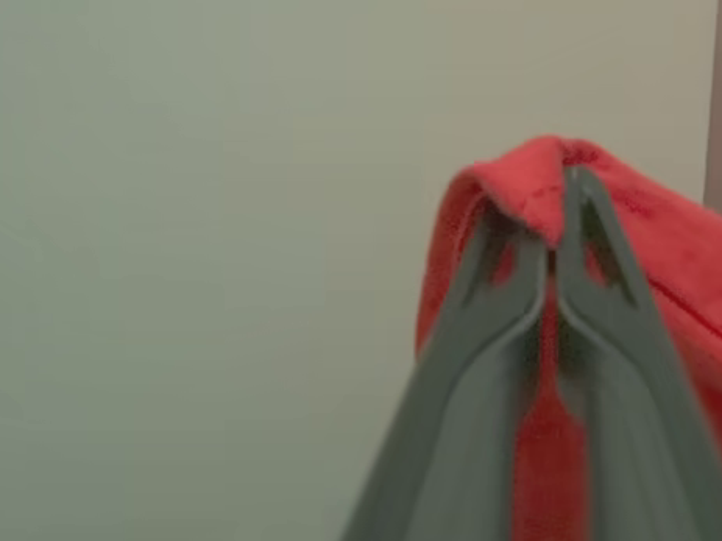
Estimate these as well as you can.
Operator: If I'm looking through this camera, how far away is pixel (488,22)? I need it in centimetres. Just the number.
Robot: 33.3
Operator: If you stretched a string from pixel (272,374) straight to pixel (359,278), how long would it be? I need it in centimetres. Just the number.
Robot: 8.0
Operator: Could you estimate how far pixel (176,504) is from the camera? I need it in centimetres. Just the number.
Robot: 50.6
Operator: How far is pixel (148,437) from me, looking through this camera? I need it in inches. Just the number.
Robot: 18.8
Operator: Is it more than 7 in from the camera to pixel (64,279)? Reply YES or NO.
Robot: YES
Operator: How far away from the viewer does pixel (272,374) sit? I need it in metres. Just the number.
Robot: 0.451
